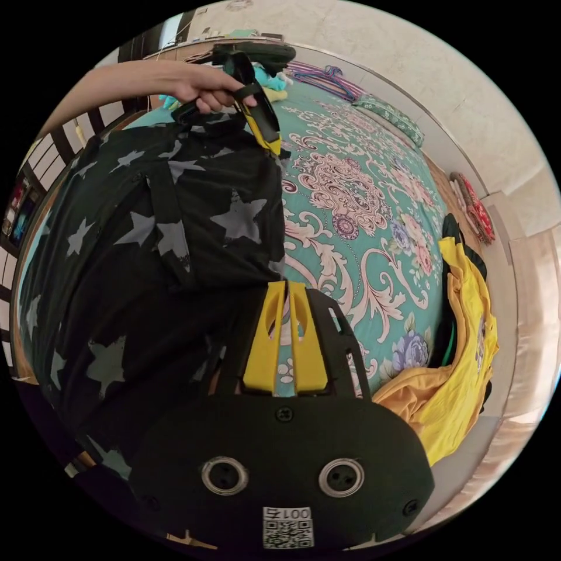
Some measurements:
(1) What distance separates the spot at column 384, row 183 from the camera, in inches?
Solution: The camera is 13.9 inches from the spot at column 384, row 183.
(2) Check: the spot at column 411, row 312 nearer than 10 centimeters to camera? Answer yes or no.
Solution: No.
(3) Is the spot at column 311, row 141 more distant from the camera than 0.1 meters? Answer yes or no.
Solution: Yes.
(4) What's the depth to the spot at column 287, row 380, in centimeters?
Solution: The camera is 18.1 centimeters from the spot at column 287, row 380.
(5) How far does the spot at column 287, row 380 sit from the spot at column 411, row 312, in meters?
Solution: roughly 0.270 meters
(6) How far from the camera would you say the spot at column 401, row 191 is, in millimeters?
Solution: Roughly 375 millimeters.
